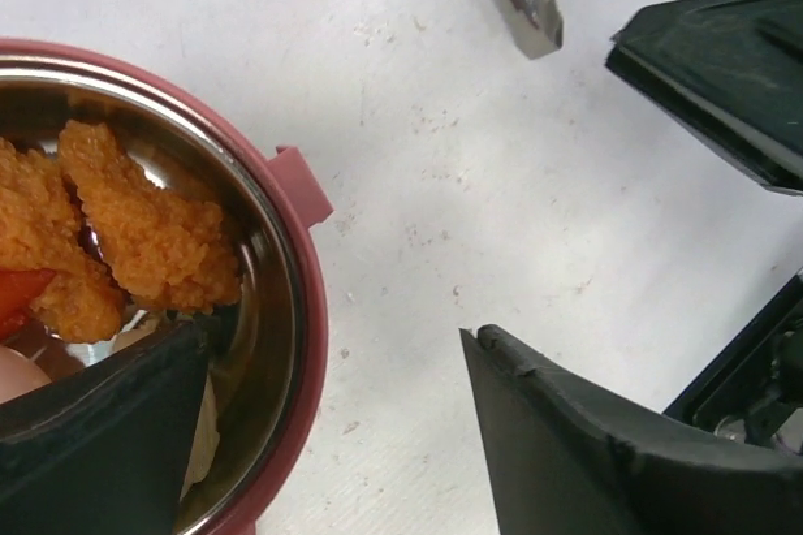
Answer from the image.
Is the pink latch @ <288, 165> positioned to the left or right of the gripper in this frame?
Left.
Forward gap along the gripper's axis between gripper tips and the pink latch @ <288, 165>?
3.0 cm.
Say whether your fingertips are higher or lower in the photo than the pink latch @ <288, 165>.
Lower.
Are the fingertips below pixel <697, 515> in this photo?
No.
